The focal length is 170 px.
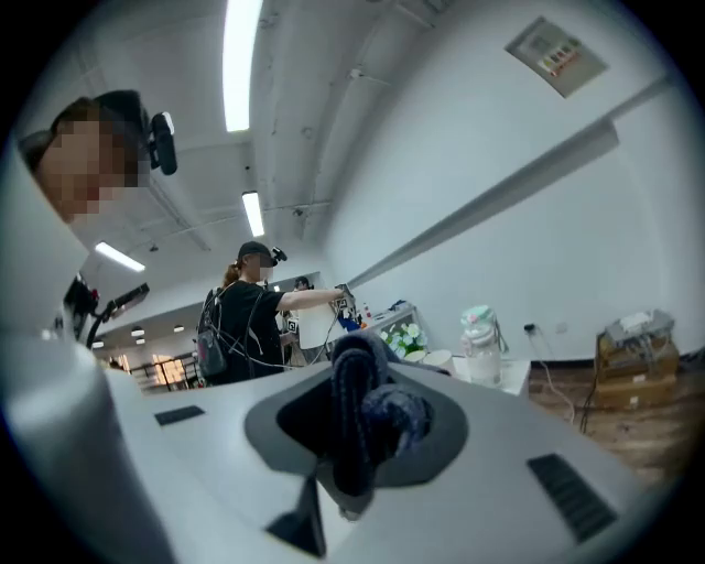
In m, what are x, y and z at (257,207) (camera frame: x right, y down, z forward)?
(-1.598, -1.151, 2.287)

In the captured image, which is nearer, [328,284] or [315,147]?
[315,147]

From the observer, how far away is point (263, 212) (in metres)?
2.837

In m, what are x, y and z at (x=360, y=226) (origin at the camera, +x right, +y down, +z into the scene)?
(0.049, -0.848, 2.555)

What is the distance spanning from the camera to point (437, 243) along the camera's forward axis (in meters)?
1.616

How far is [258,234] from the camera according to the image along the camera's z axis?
2987 mm

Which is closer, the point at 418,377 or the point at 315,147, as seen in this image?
the point at 418,377

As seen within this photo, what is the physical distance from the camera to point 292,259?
4.248 meters

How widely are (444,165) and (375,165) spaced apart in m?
0.995

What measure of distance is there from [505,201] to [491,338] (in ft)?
4.224

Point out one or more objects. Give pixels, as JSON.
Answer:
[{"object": "cloth", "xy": [364, 414]}]

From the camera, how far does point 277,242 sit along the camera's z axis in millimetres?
4211

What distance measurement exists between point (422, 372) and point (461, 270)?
1700 millimetres

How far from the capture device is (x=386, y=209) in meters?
1.972

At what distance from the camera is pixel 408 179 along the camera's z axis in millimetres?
1542

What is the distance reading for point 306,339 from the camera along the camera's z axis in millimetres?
678

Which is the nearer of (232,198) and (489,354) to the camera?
(489,354)

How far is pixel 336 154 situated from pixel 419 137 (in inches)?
54.57
